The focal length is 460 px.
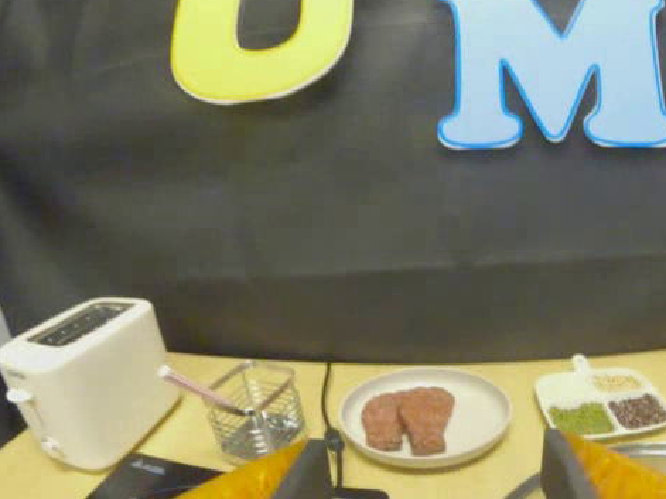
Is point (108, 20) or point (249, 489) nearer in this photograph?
point (249, 489)

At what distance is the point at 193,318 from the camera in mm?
769

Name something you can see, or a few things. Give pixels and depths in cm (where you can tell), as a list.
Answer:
- white toaster (86, 380): 45.8 cm
- wire basket (256, 407)

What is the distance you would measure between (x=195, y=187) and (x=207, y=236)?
92 millimetres

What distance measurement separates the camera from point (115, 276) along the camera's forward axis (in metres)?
0.79

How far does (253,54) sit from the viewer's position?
0.64 m

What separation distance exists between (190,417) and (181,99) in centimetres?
55.2

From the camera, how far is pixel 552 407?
48.4 cm

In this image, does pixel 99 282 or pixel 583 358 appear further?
pixel 99 282

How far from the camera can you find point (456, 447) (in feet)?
1.54

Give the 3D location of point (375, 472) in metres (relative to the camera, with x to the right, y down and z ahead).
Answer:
(0.035, 0.285, 0.451)

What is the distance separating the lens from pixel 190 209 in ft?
2.37

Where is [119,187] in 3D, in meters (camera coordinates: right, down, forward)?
(-0.387, -0.121, 0.740)

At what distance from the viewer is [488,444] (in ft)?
1.42

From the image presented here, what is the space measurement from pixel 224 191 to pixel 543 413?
1.946 feet

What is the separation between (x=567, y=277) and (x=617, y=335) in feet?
0.48

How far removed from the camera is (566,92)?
557mm

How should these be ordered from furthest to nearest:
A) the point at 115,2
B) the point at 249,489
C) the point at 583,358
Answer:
1. the point at 115,2
2. the point at 583,358
3. the point at 249,489
